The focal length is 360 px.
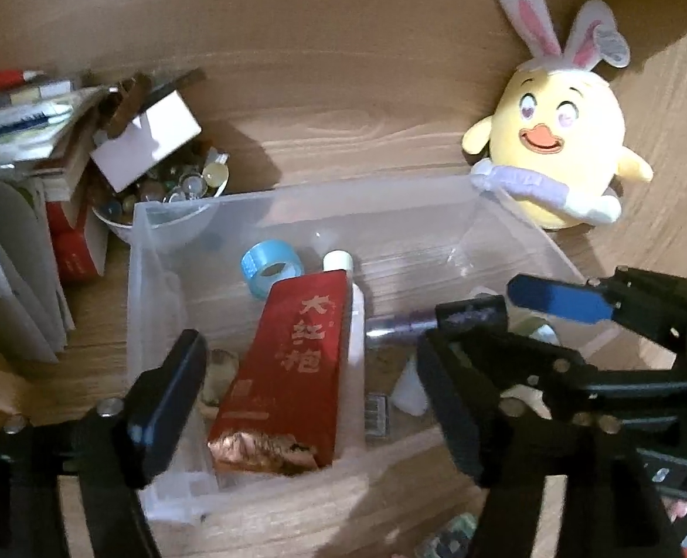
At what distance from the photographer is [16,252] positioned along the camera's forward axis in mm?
130

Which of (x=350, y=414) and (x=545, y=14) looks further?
(x=545, y=14)

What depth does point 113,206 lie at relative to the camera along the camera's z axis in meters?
0.203

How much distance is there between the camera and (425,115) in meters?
0.352

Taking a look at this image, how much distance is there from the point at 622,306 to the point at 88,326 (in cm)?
31.9

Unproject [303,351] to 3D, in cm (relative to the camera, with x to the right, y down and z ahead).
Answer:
(-2.1, 3.9, 19.1)

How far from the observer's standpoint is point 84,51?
0.176m

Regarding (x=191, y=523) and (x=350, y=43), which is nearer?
(x=191, y=523)

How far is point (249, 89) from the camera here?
26.3 cm

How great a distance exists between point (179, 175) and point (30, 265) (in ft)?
0.400

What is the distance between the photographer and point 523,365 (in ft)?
0.417

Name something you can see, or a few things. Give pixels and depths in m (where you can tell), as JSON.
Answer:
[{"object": "red foil packet", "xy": [283, 373], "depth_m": 0.179}, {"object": "wooden bench", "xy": [341, 122], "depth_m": 0.322}, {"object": "clear plastic bin", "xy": [312, 210]}, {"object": "white tube", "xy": [356, 320], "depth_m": 0.221}, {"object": "yellow chick plush", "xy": [565, 139], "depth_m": 0.274}]

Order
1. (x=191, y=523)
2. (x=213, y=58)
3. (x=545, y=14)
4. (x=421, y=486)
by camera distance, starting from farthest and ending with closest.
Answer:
(x=545, y=14)
(x=213, y=58)
(x=421, y=486)
(x=191, y=523)

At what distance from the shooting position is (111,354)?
195 mm

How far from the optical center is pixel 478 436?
72mm

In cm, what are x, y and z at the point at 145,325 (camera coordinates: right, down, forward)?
(-8.4, 2.2, 13.9)

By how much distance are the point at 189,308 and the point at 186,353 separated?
0.481ft

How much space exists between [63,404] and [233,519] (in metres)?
0.123
